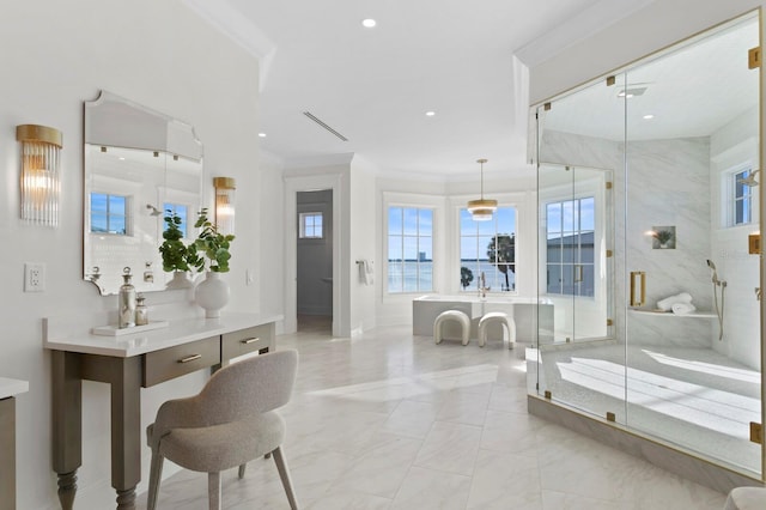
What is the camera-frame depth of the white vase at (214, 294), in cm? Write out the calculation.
Opposite edges: (211, 271), (211, 318)
Real span across the line of sight ≈ 26.6 cm
Apparent span = 318 - 271 = 47 px
Focal length ≈ 450 px
Distance = focal length · real span / apparent span = 450 · 26.6 / 47 = 254.7 cm
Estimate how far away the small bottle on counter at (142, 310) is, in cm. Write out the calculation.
Opposite edges: (141, 296), (141, 325)
Real span across the line of sight ≈ 14.3 cm
Apparent span = 325 - 296 = 29 px
Distance = focal length · real span / apparent span = 450 · 14.3 / 29 = 221.9 cm
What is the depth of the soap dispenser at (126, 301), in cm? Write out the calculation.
Opposite edges: (127, 266), (126, 328)
Real span across the line of sight ≈ 28.8 cm
Apparent span = √((127 - 126)² + (328 - 266)²) = 62 px
Distance = focal length · real span / apparent span = 450 · 28.8 / 62 = 209.0 cm
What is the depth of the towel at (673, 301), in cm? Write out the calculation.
Opposite edges: (656, 306), (692, 297)
Real span across the line of sight ≈ 23.7 cm
Apparent span = √((692 - 656)² + (306 - 297)²) = 37 px
Distance = focal length · real span / apparent span = 450 · 23.7 / 37 = 288.2 cm
